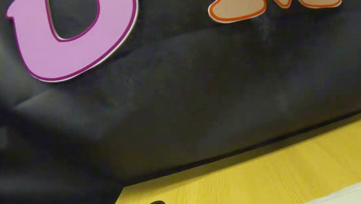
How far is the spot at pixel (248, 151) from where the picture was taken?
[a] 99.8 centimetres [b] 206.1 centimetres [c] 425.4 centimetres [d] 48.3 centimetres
[d] 48.3 centimetres

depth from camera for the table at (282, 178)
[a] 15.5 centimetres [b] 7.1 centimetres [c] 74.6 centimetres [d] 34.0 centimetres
[d] 34.0 centimetres

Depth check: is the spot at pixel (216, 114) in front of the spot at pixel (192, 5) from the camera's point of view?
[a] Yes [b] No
[b] No

